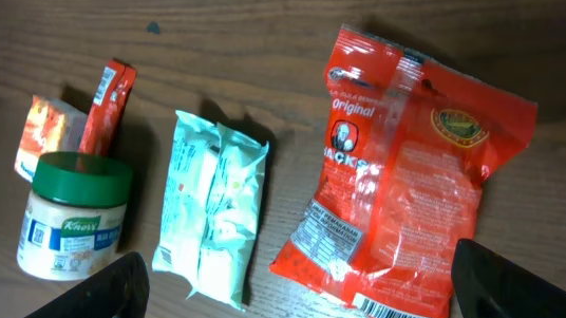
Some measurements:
### Before I do anything, I need to know how wide the pale green packet at pixel column 218, row 157 is.
a) 0.069 m b) 0.046 m
a

### Depth estimate for the jar at pixel column 73, row 221, please.
a) 0.239 m b) 0.394 m
a

### How long is the jar at pixel column 73, row 221, as best you can tell?
a) 0.058 m b) 0.093 m c) 0.148 m d) 0.236 m
b

### The pale green packet at pixel column 218, row 157, length end to end?
a) 0.116 m b) 0.188 m
a

### which of the pale green packet at pixel column 218, row 157 and the red snack bag at pixel column 427, row 129 does the camera see from farther away
a) the red snack bag b) the pale green packet
b

